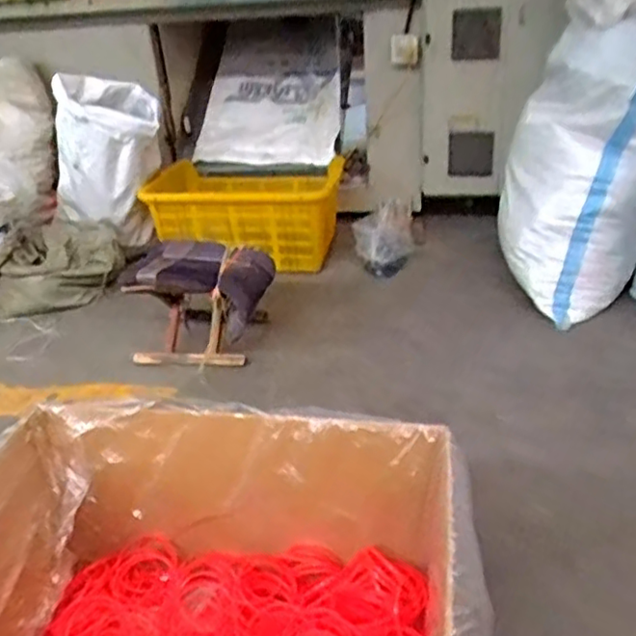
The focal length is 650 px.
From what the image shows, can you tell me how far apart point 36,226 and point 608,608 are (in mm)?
1877

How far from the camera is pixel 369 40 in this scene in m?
2.16

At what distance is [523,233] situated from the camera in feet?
5.72

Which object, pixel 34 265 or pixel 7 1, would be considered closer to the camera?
pixel 34 265

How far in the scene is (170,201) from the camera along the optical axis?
1.91 m

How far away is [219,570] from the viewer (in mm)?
963

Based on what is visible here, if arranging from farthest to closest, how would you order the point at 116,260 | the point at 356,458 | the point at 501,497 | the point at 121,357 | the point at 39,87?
the point at 39,87, the point at 116,260, the point at 121,357, the point at 501,497, the point at 356,458

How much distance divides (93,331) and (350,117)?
1.25m

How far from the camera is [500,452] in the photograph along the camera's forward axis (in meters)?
1.29

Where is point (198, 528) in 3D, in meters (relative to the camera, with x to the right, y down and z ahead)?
(-0.181, 0.317, 0.979)

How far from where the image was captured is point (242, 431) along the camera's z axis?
876mm

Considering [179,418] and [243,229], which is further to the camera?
[243,229]

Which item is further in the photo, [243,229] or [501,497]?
[243,229]

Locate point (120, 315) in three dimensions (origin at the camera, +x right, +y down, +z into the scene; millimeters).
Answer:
(-555, -7, 1831)

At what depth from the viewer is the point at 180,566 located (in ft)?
3.20

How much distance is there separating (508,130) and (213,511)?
1.40 metres

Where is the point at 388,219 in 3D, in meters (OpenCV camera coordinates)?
(0.230, -0.320, 2.108)

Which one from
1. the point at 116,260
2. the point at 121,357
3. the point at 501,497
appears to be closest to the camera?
the point at 501,497

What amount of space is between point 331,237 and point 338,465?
1237 millimetres

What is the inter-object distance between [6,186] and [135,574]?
1.28m

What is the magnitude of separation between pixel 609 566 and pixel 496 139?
4.334ft

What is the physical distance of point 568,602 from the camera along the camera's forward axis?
0.99m

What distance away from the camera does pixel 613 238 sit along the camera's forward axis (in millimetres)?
1754
